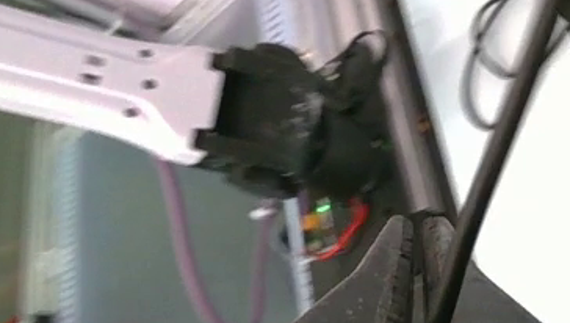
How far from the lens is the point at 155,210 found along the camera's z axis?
0.723 meters

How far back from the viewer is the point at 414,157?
478 mm

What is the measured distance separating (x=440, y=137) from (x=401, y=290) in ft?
1.264

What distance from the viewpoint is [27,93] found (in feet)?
1.269

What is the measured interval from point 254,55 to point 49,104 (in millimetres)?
114

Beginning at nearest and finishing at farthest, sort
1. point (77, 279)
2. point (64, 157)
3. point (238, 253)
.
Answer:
point (238, 253) → point (77, 279) → point (64, 157)

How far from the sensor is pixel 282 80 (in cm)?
41.6

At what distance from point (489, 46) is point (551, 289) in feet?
0.573

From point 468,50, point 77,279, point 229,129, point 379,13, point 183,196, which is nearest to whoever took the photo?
point 229,129

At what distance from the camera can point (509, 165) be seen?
0.420 m

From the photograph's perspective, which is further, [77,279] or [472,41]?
[77,279]

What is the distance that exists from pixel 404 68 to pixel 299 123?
0.464 feet

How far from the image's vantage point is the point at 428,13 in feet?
1.660

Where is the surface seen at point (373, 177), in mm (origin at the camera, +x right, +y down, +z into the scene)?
(65, 12, 486)

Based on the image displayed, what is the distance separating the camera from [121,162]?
0.802 m

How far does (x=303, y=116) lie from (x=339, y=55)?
146 mm

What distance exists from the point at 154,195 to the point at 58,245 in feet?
0.609

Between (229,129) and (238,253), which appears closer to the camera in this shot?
(229,129)

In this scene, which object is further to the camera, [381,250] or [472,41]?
[472,41]

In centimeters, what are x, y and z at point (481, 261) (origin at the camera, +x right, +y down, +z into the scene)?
(12.6, 6.4, 42.0)

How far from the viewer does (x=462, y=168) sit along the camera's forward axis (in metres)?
0.448

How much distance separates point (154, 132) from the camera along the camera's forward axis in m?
0.399

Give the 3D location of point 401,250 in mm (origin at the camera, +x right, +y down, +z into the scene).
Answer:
(21, 16, 117)
